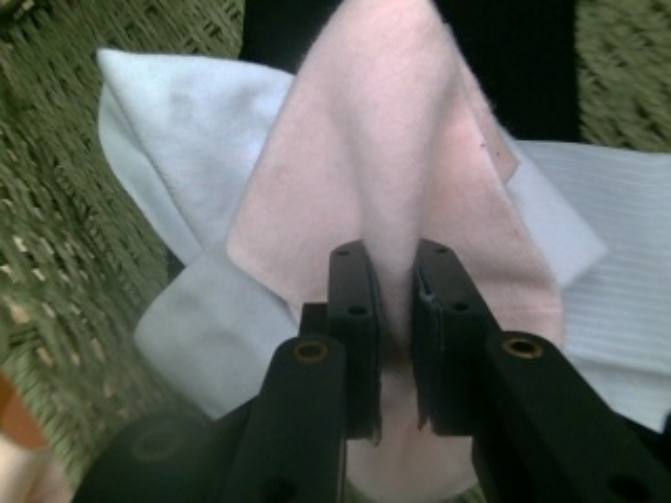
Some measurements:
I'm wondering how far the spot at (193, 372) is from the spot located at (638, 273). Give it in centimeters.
14.4
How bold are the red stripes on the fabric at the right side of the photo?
The stripes on that fabric are not red but faint and pale, on a light bluish-white background.
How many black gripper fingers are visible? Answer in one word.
Two
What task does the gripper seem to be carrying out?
It seems to be picking up a pink cloth from a pile of fabric pieces.
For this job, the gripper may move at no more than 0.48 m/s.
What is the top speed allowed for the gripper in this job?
The gripper may move at up to 0.48 m/s.
